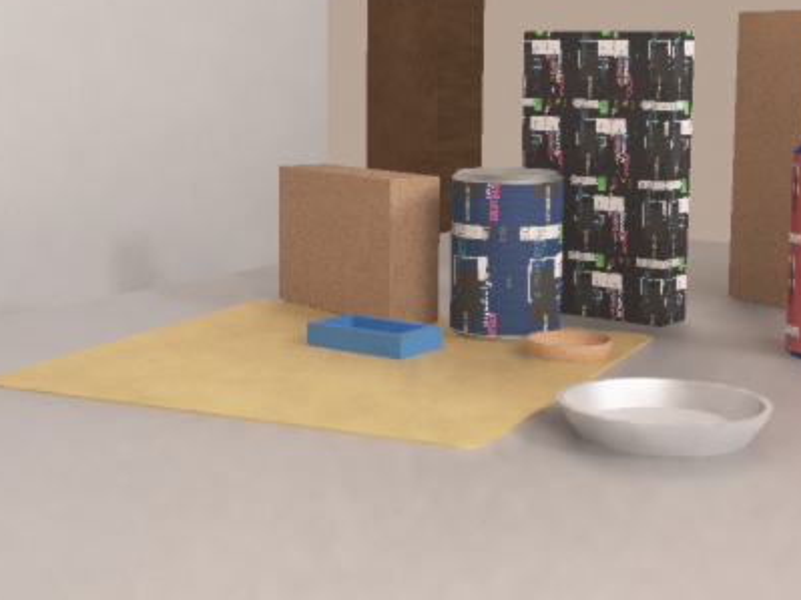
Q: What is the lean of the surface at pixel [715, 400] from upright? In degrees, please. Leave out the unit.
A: 33
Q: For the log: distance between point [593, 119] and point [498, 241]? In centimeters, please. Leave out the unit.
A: 15.2
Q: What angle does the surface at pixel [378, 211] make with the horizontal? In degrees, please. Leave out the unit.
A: 90
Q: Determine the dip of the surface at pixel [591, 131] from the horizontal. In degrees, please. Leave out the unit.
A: 90
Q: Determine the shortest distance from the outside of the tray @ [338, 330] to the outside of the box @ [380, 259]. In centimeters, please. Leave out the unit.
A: 3.8
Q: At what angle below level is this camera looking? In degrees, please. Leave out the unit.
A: 9
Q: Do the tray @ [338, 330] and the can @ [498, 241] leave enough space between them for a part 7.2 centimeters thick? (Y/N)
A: N
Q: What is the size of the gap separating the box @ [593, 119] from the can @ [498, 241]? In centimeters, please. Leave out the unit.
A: 6.2
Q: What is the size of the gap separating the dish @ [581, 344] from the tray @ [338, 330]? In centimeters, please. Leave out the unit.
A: 5.4
